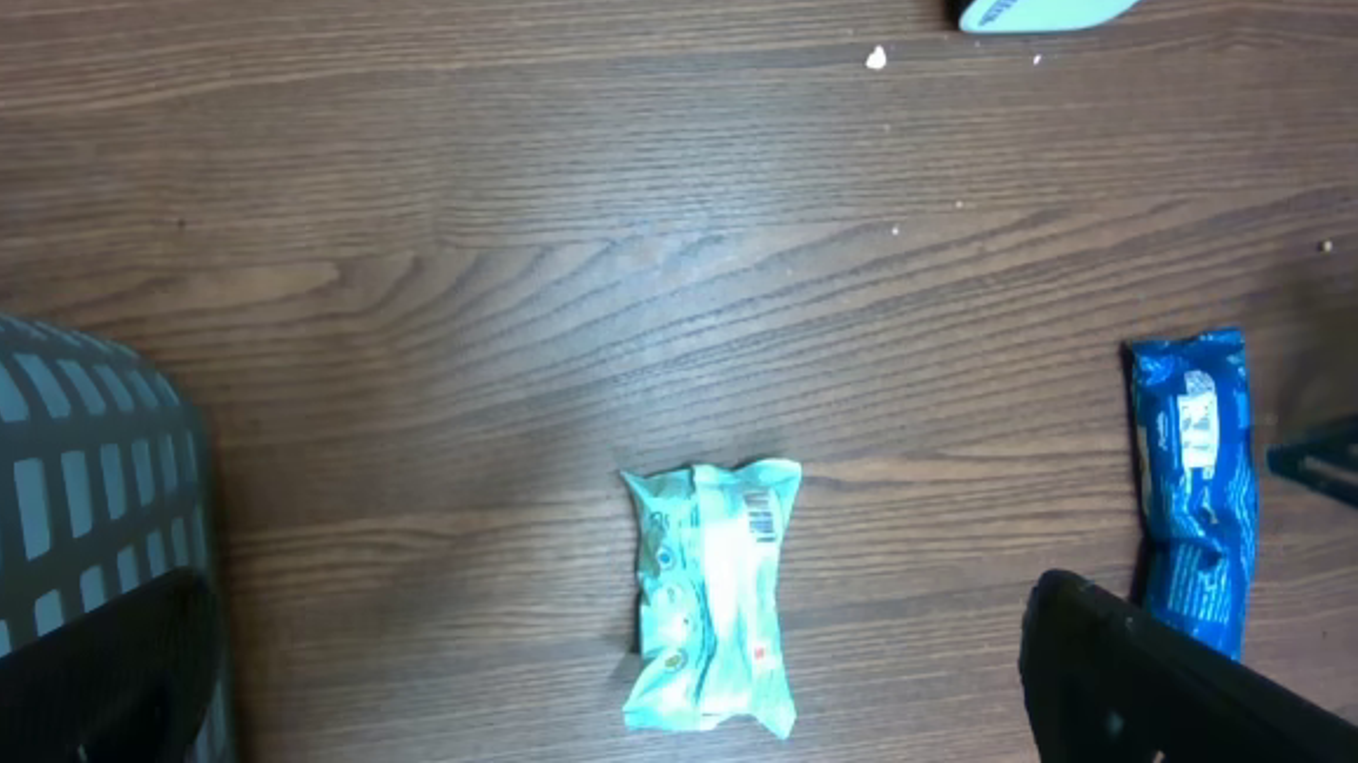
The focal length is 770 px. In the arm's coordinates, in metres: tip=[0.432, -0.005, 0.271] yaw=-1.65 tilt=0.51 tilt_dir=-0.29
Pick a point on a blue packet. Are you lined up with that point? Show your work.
Blue packet: at (1194, 414)
Spot straight below the gripper: (540, 433)
Error right in the picture ≈ 0.327 m
Error up in the picture ≈ 0.011 m
Picture right, in the arm's axes = (cos(yaw), sin(yaw)) = (cos(-1.65), sin(-1.65)) = (-0.079, -0.997)
Picture up, in the arm's axes = (-sin(yaw), cos(yaw)) = (0.997, -0.079)
Move = error right × picture right + error up × picture up = 0.327 × (-0.079, -0.997) + 0.011 × (0.997, -0.079) = (-0.015, -0.327) m
Target = tip + move = (0.432, -0.005) + (-0.015, -0.327) = (0.417, -0.332) m
Distance to move = √((-0.015)² + (-0.327)²) = 0.327 m
Lined up (within 0.02 m)? 0.327 ≥ 0.02, so no
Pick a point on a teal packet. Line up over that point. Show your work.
Teal packet: at (713, 512)
Spot straight below the gripper: (540, 433)
Error right in the picture ≈ 0.079 m
Error up in the picture ≈ -0.035 m
Picture right, in the arm's axes = (cos(yaw), sin(yaw)) = (cos(-1.65), sin(-1.65)) = (-0.079, -0.997)
Picture up, in the arm's axes = (-sin(yaw), cos(yaw)) = (0.997, -0.079)
Move = error right × picture right + error up × picture up = 0.079 × (-0.079, -0.997) + (-0.035) × (0.997, -0.079) = (-0.041, -0.076) m
Target = tip + move = (0.432, -0.005) + (-0.041, -0.076) = (0.391, -0.081) m
Distance to move = √((-0.041)² + (-0.076)²) = 0.086 m
Lined up to begin with (within 0.02 m)? 0.086 ≥ 0.02, so no
